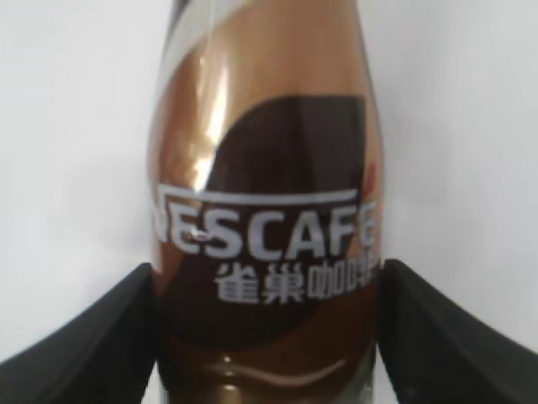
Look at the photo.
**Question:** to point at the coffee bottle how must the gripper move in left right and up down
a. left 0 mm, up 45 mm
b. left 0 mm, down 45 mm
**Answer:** a.

